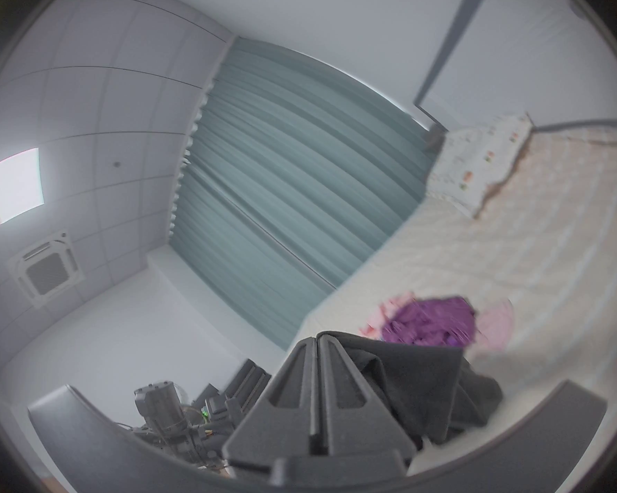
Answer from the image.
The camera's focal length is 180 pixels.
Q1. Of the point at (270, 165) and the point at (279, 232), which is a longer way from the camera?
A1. The point at (279, 232) is deeper.

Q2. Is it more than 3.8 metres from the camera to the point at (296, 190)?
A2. no

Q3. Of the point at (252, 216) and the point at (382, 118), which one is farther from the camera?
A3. Farther: the point at (252, 216)

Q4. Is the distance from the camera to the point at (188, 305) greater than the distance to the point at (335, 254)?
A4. yes

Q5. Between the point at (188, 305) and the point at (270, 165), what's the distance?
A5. I get 2.40 metres.

